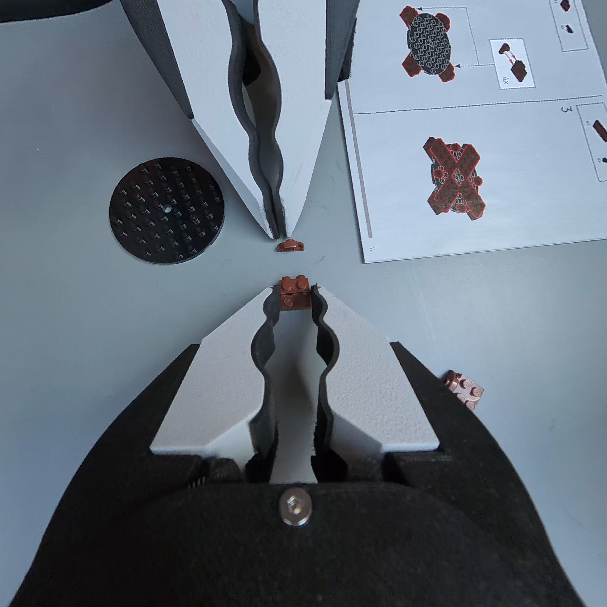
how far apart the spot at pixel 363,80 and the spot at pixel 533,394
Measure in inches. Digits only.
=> 8
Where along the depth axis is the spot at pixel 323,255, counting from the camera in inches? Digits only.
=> 6
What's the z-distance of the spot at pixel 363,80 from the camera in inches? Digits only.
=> 7
